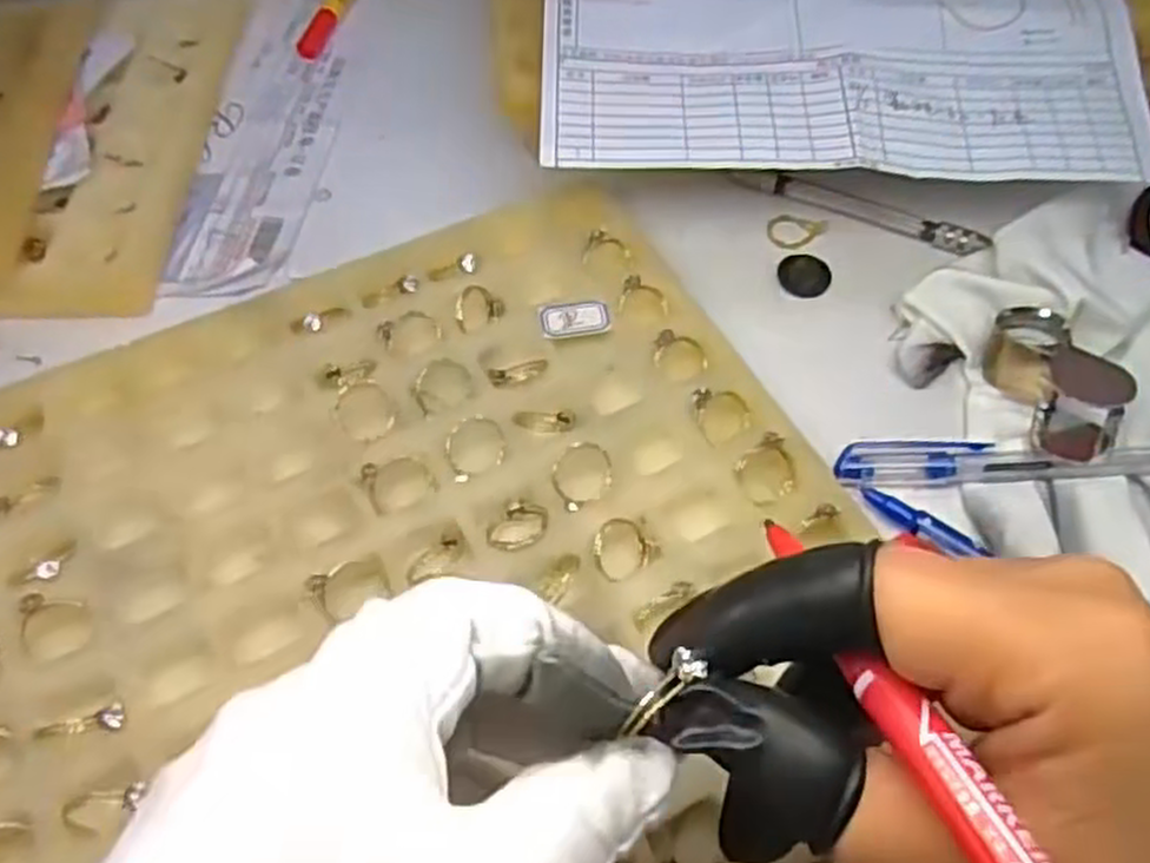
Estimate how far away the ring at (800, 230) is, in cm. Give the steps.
Edges: (767, 222), (824, 232)
Physical size ≈ 2.2 cm
Apparent size = sqrt((824 - 767)^2 + (232 - 222)^2) = 58 px
Focal length ≈ 920 px
Depth = focal length * physical size / apparent size = 920 * 2.2 / 58 = 34.9 cm
